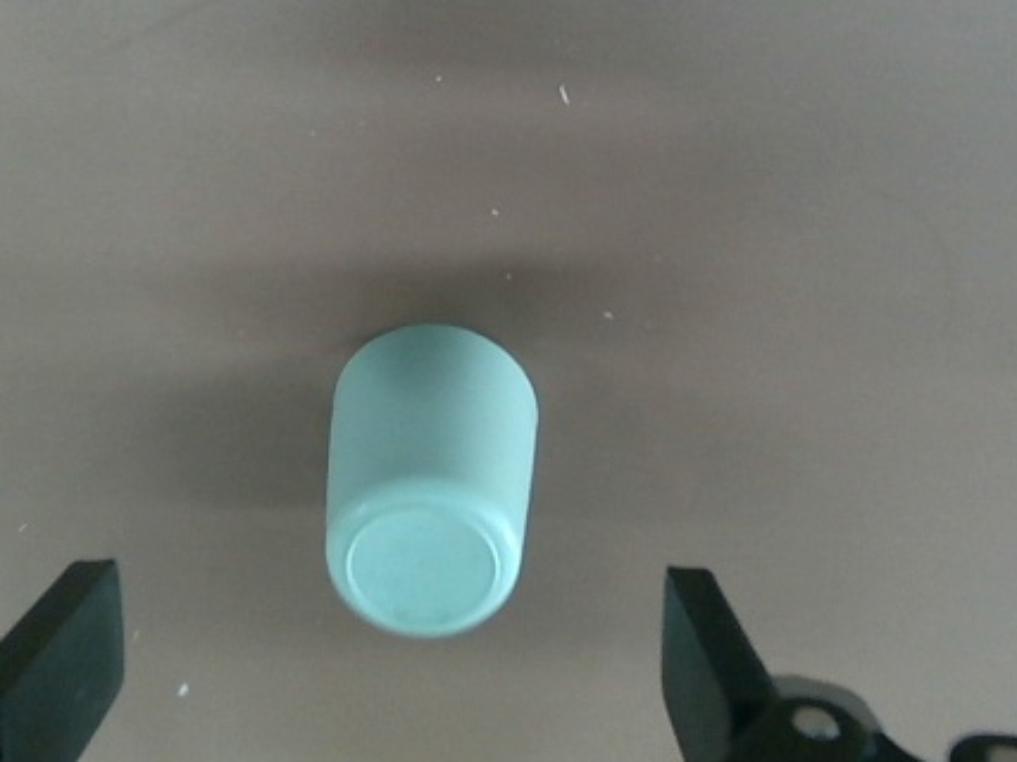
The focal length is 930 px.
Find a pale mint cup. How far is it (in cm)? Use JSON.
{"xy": [437, 482], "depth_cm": 26.2}
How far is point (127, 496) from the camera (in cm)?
35.5
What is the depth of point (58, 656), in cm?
12.6
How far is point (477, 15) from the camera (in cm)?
28.4
